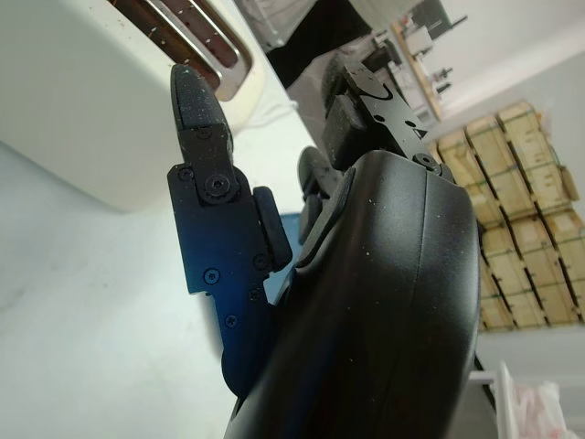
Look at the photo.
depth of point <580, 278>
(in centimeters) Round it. 244 cm
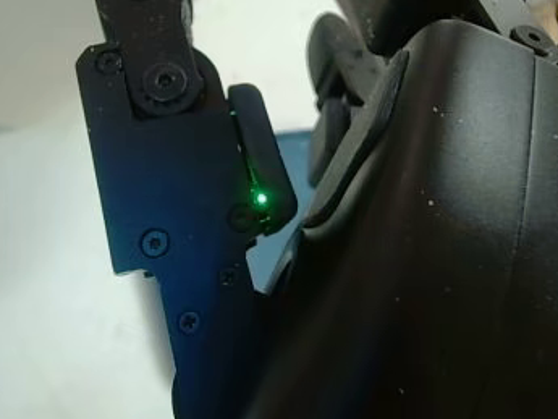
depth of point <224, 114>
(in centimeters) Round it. 8 cm
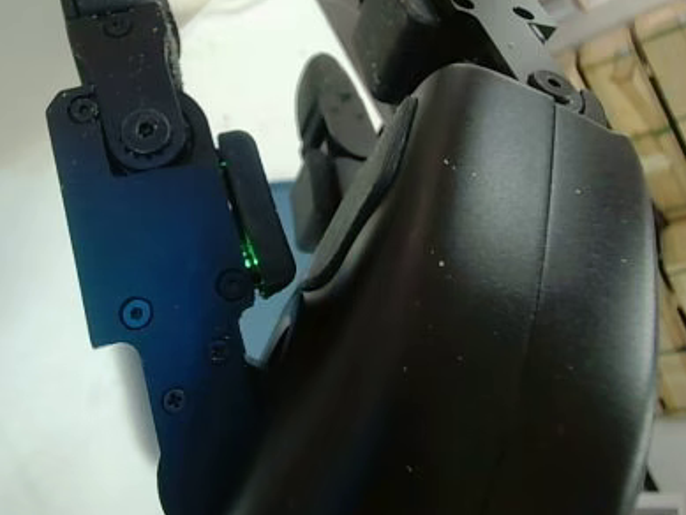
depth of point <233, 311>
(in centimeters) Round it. 7 cm
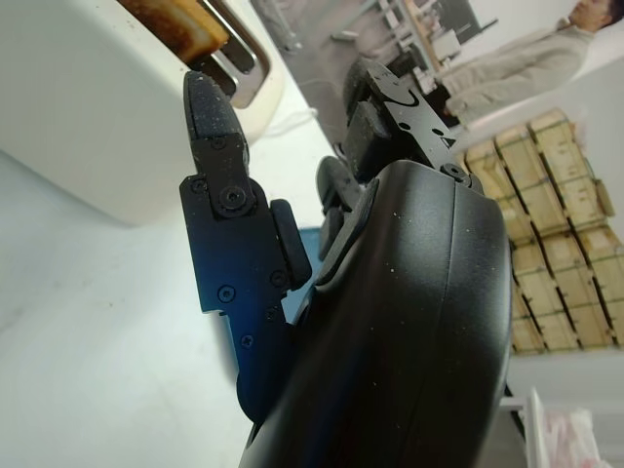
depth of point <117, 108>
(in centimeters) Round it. 16 cm
